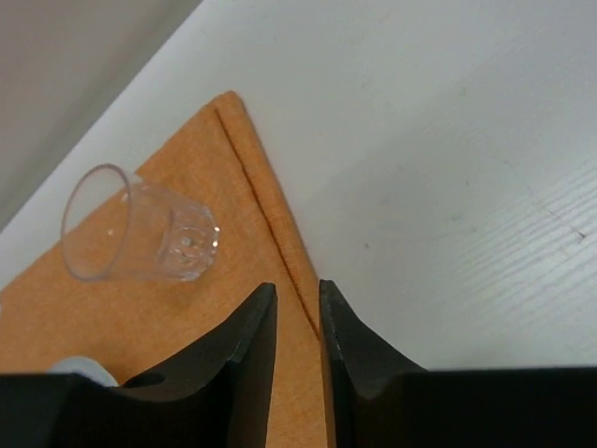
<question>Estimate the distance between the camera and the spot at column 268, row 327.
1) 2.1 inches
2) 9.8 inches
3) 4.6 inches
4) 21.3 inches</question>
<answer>3</answer>
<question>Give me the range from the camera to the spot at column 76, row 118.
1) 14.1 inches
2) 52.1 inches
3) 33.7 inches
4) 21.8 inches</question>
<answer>4</answer>
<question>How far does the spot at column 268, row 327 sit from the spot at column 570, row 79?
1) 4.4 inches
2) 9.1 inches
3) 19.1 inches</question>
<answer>2</answer>
